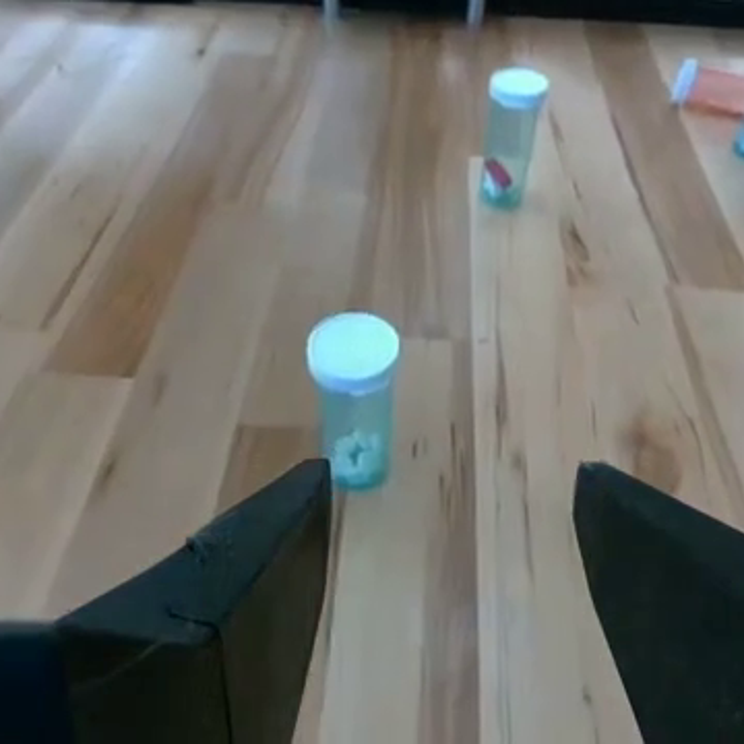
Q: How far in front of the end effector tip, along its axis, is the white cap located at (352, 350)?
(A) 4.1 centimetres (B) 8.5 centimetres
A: B
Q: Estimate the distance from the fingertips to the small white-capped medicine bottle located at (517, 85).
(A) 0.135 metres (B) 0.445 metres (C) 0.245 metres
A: C
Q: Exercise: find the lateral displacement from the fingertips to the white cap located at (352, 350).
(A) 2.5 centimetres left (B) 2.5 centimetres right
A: A
